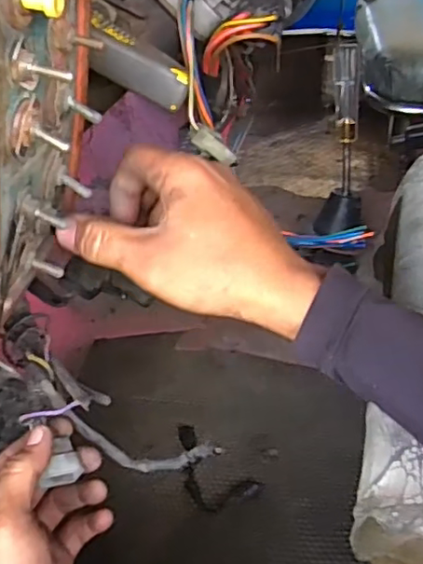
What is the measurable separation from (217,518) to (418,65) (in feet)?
2.57

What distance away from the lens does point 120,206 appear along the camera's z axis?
0.36 m

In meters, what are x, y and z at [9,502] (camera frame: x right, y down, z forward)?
(-0.117, 0.125, 0.377)

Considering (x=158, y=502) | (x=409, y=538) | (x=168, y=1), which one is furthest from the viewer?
(x=158, y=502)

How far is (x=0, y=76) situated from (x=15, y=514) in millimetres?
254

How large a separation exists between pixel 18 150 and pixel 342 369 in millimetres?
187

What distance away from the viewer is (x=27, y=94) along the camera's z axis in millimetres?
266

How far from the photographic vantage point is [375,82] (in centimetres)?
101.8

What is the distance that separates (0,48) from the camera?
0.23 m

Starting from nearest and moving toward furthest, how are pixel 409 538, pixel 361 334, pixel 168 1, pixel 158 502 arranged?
pixel 361 334 → pixel 409 538 → pixel 168 1 → pixel 158 502

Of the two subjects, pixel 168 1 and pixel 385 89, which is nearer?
pixel 168 1

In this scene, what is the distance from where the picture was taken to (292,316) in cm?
30.0

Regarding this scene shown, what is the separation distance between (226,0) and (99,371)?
2.001 feet

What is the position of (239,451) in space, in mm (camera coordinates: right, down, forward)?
(38, 204, 767)

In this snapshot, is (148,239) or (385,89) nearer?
(148,239)

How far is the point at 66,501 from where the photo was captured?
0.46 meters

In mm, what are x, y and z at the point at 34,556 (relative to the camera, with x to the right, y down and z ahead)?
(-98, 151, 365)

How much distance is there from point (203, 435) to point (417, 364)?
1.763 ft

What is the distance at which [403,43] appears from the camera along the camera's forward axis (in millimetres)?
1446

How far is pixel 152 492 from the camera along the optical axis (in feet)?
2.37

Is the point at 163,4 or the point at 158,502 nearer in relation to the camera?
the point at 163,4

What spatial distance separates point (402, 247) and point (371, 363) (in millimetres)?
288

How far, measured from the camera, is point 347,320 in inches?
11.48
